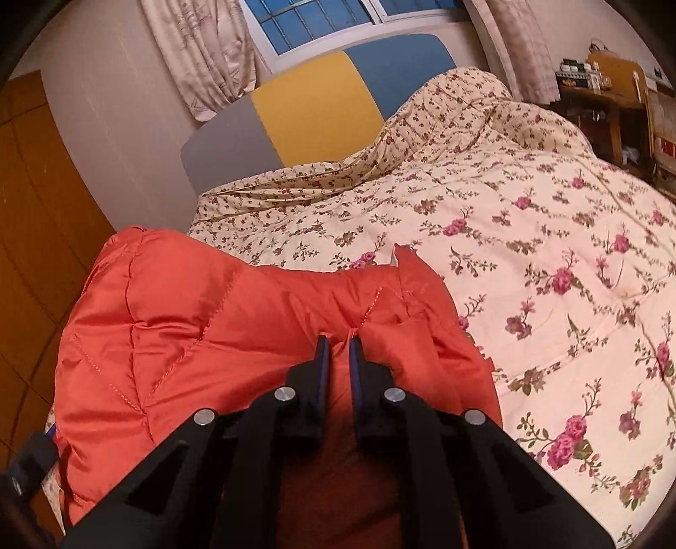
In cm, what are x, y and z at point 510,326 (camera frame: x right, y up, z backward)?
(11.4, -2.8, -14.3)

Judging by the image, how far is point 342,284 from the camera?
14.6cm

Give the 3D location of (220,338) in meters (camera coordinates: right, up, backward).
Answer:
(-0.056, -0.027, -0.115)

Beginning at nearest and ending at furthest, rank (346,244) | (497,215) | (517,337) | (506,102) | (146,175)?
1. (517,337)
2. (497,215)
3. (346,244)
4. (506,102)
5. (146,175)

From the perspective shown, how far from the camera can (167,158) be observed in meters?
1.060

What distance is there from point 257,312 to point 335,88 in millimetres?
894

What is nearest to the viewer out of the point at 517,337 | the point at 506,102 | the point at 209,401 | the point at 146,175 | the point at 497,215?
the point at 209,401

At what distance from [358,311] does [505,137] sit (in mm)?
818

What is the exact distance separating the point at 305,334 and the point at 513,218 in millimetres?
224

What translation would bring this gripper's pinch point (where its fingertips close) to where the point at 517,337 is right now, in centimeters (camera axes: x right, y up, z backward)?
(11.4, 0.2, -0.6)

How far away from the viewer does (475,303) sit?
0.169 m

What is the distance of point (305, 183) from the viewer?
31.72 inches

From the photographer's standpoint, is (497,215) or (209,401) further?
(497,215)

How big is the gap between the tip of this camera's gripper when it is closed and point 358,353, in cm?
2.7

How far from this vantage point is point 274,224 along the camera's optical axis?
22.96 inches

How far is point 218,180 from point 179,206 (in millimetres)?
594

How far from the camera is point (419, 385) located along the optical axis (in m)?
0.093

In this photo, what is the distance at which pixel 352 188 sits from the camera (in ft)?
2.641

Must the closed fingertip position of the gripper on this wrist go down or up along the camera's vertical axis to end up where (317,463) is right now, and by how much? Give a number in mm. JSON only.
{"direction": "down", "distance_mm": 25}

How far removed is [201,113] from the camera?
856 mm

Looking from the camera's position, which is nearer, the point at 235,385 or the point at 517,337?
the point at 235,385

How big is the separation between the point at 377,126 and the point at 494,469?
36.01 inches

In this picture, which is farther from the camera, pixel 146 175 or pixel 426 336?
pixel 146 175

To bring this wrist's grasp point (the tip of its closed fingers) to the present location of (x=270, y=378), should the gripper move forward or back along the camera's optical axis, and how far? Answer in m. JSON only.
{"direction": "back", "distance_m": 0.024}

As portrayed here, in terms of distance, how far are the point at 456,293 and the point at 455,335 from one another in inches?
3.08

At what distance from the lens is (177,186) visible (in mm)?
1168

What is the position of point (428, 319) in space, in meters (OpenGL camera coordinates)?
(0.045, -0.018, -0.123)
